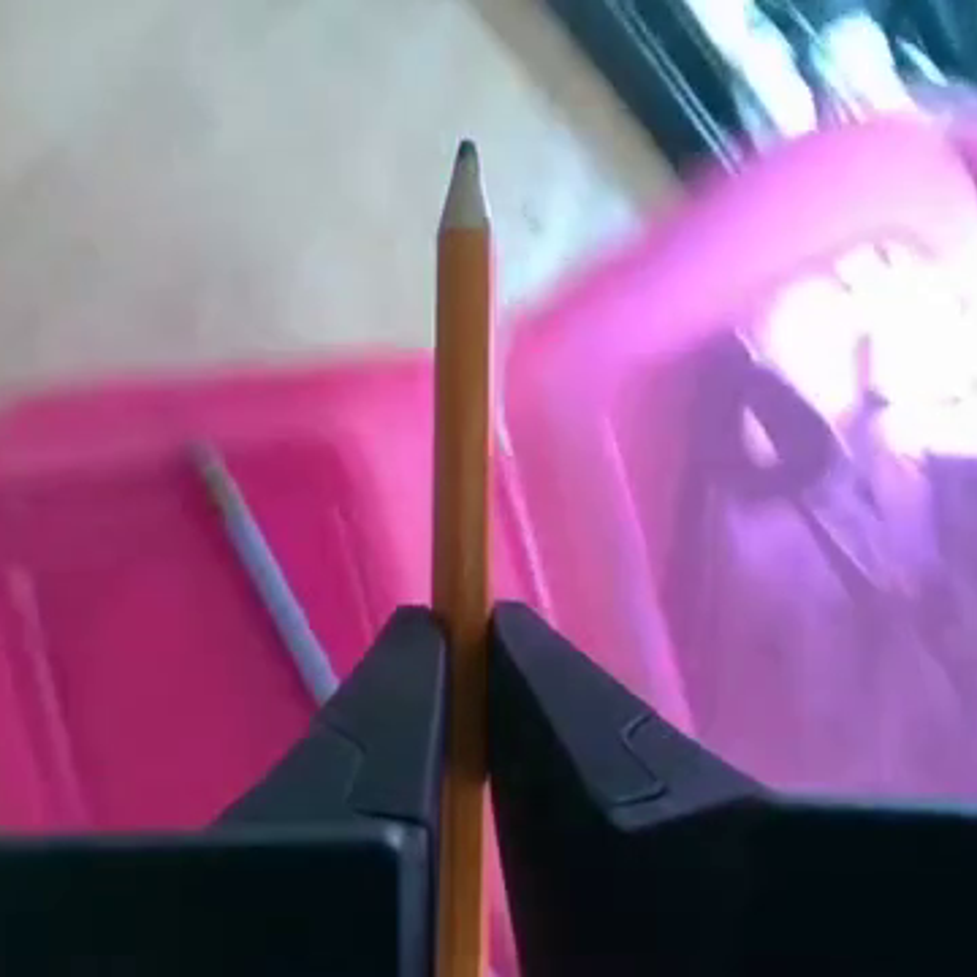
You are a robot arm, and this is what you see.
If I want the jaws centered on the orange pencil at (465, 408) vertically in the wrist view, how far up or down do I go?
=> 3.0cm up.
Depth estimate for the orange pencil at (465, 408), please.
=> About 9.8cm.
